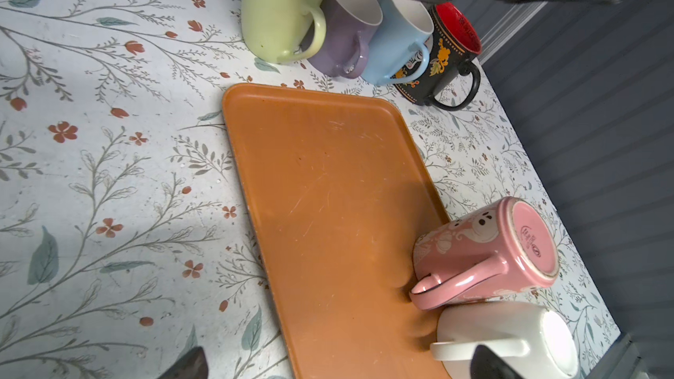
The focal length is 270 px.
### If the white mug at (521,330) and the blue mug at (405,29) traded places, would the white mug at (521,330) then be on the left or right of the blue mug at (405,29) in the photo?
Left

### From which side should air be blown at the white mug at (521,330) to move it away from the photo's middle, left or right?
Left

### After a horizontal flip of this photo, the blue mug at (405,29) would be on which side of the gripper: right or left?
Left

